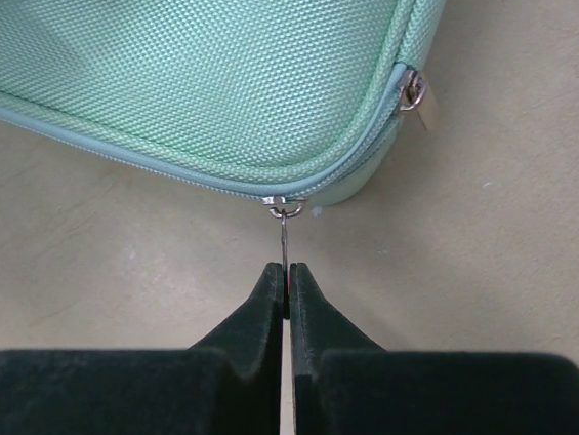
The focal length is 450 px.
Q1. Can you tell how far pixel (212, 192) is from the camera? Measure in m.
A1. approximately 0.226 m

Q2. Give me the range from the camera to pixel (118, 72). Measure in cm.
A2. approximately 13.9 cm

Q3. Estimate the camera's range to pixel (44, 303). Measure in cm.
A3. approximately 23.8 cm

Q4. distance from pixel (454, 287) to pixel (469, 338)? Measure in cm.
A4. approximately 2.5 cm

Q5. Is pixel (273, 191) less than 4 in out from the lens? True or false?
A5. false

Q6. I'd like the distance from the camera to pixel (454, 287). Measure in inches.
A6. approximately 8.2 in

